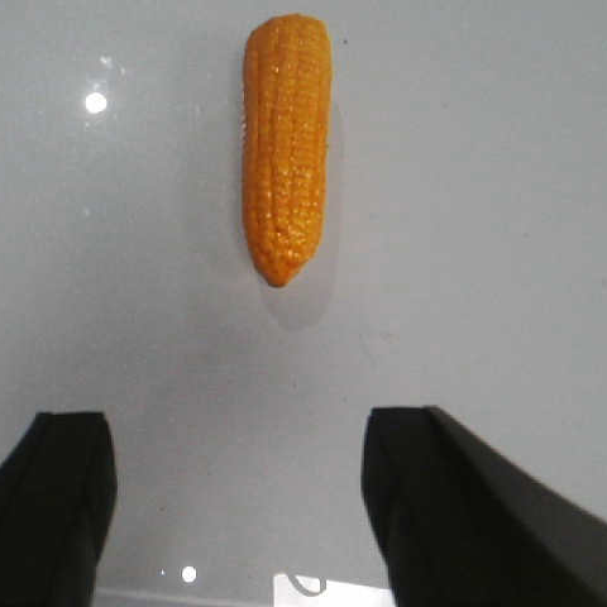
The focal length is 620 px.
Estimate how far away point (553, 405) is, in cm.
29.4
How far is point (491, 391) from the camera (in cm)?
29.5
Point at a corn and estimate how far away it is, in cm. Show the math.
Pixel: (287, 53)
Endpoints: (244, 149), (325, 151)
Span in the image = sqrt((325 - 244)**2 + (151 - 149)**2) = 81 px
Physical span ~ 3.7 cm
Depth = focal length * physical span / span in the image = 620 * 3.7 / 81 = 28.3 cm
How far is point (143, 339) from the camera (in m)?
0.302
